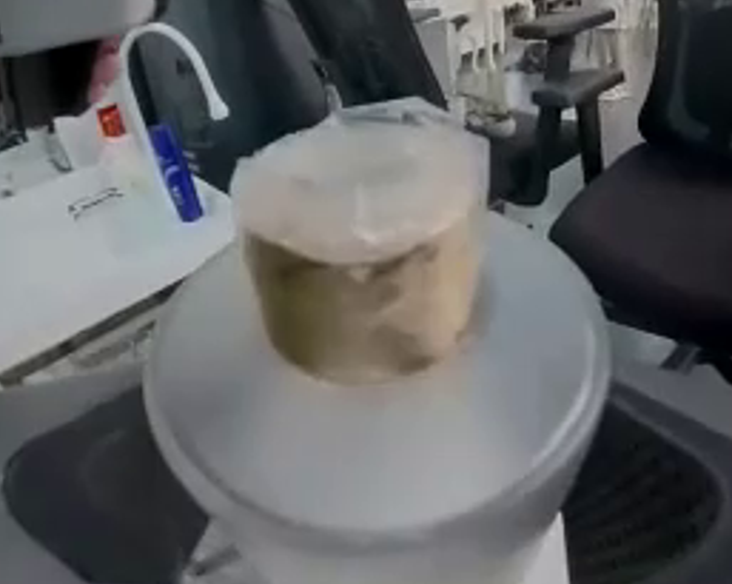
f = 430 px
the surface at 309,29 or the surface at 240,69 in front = the surface at 309,29
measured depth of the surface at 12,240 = 83.1 centimetres
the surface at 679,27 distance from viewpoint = 61.3 centimetres
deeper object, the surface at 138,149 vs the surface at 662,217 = the surface at 138,149
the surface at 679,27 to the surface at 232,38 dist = 102.9 centimetres
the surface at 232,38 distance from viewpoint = 90.5 centimetres
